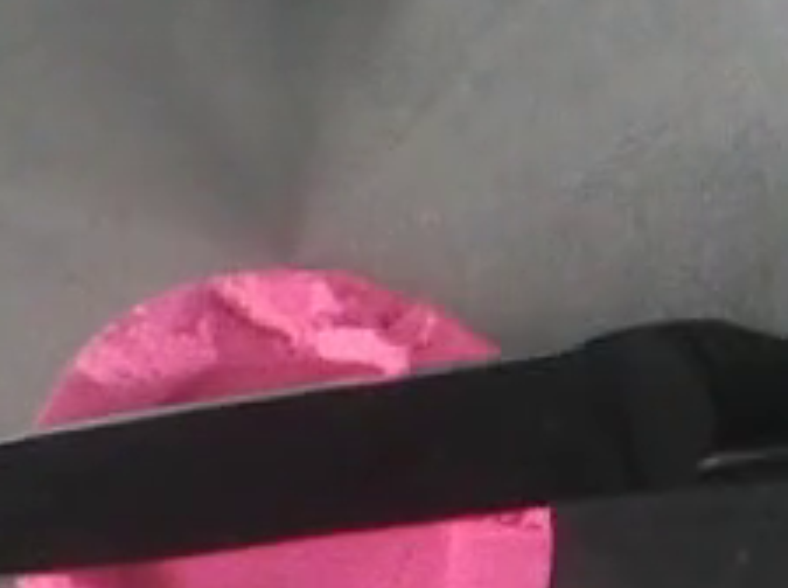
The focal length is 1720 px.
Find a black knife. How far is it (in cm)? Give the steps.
Location: (646, 407)
Endpoints: (477, 370), (496, 508)
Apparent size = √((496 − 477)² + (508 − 370)²) = 139 px
Physical size ≈ 1.5 cm
Depth = focal length × physical size / apparent size = 1720 × 1.5 / 139 = 18.6 cm
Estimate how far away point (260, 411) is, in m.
0.178
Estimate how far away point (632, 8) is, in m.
0.238
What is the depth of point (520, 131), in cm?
23.5
